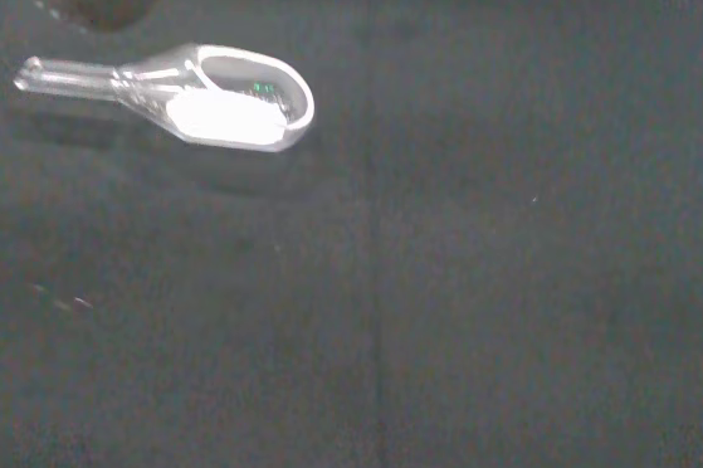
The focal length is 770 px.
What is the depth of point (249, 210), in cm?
27.5
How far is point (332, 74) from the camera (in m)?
0.322
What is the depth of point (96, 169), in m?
0.275
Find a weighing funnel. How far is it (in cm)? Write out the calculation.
Pixel: (203, 110)
Edges: (18, 71), (315, 108)
Apparent size = sqrt((315 - 18)^2 + (108 - 71)^2) = 299 px
True size: about 11.0 cm
Depth = focal length * true size / apparent size = 770 * 11.0 / 299 = 28.3 cm
